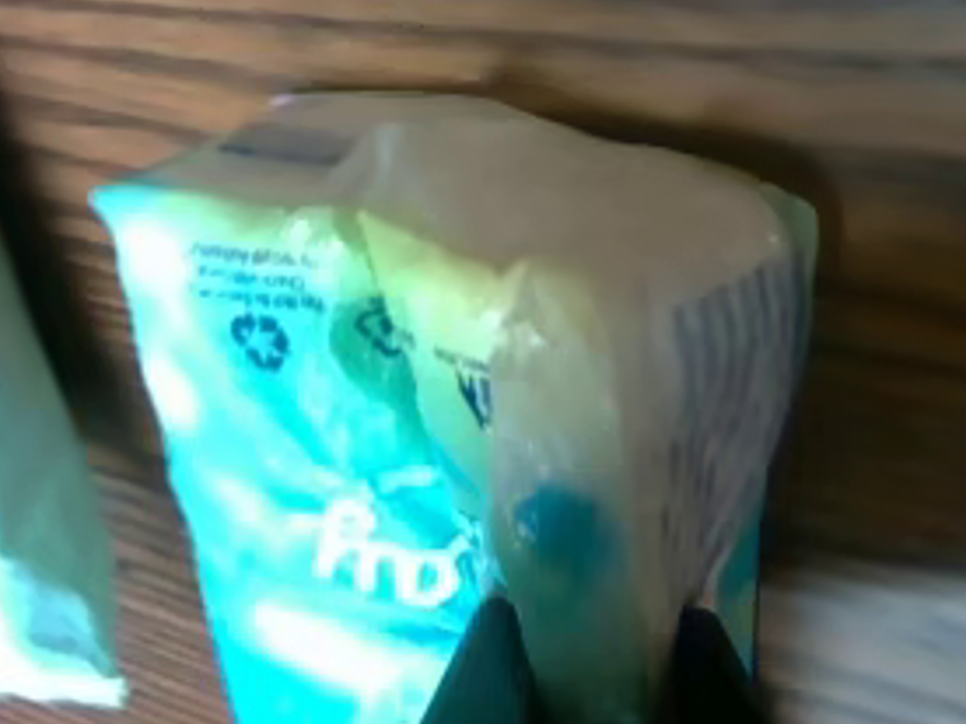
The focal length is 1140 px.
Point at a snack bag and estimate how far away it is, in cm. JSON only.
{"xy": [474, 306], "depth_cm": 7.5}
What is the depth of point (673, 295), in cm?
7.6
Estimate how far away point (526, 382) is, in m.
0.074
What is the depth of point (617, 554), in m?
0.075
